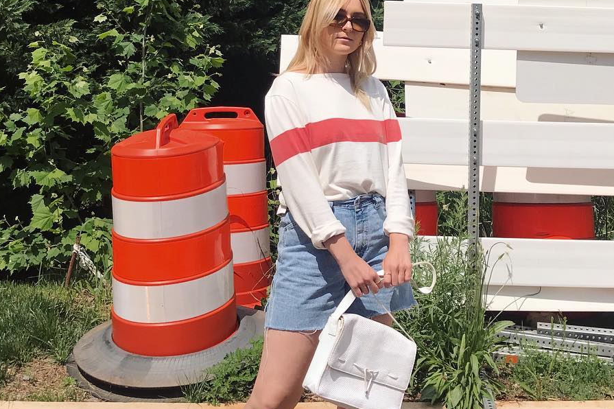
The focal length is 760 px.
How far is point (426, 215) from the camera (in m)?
4.332
